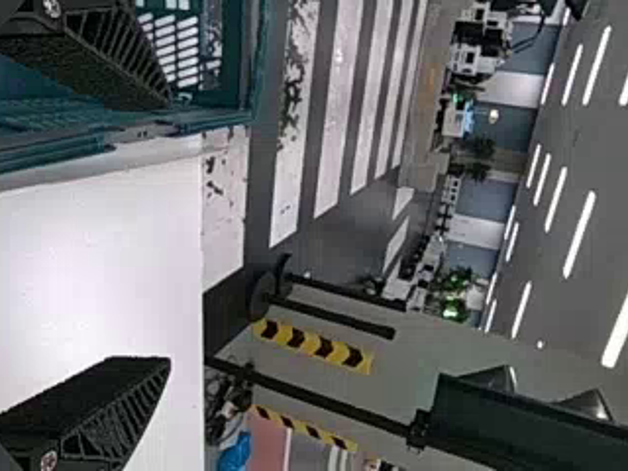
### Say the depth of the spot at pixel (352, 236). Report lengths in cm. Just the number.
469.9

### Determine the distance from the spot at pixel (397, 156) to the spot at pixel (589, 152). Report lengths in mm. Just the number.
2995

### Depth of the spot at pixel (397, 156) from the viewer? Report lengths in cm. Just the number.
597.2

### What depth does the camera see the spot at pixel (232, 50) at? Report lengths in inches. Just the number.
15.8

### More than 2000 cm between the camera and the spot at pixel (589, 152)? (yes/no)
No

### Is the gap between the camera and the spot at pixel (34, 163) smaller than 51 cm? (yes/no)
Yes

